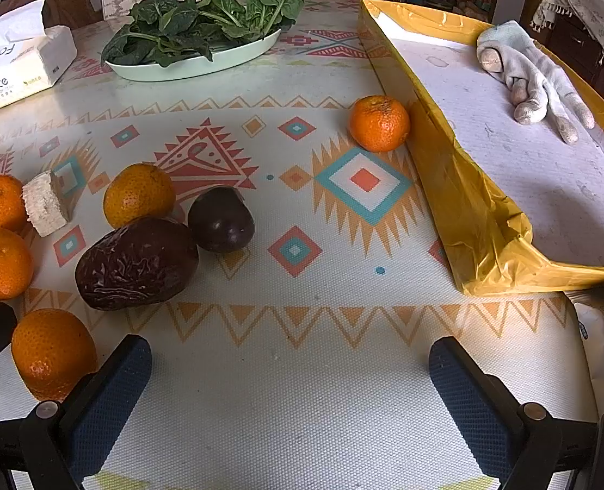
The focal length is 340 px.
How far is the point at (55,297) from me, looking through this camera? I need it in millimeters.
121
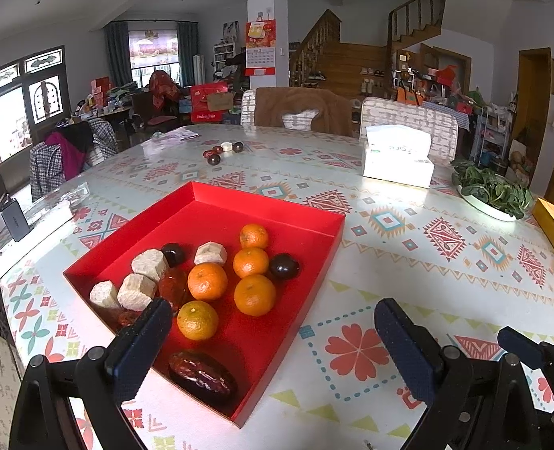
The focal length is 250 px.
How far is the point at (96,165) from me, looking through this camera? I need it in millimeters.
588
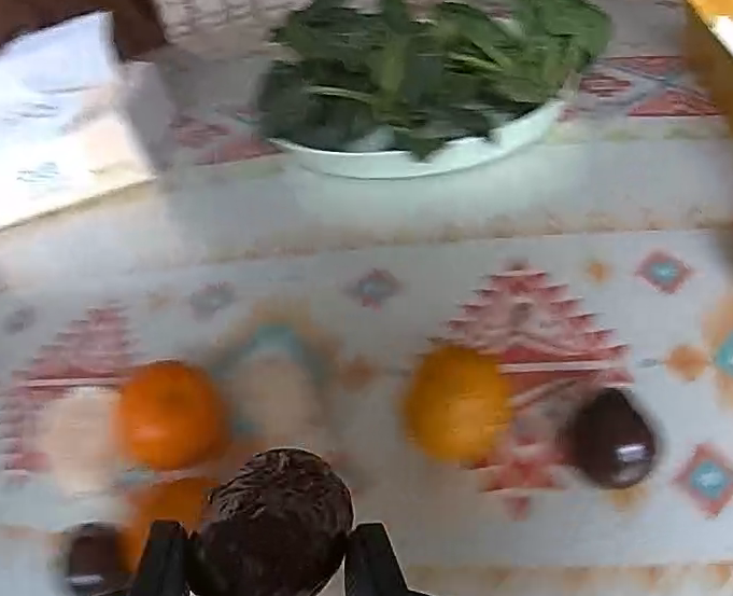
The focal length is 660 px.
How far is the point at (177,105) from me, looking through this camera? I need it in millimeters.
466
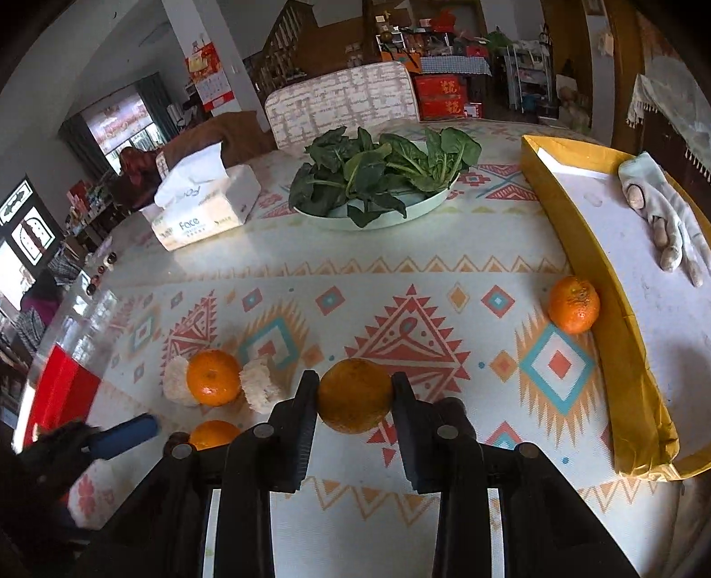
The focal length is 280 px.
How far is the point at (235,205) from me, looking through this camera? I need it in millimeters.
291
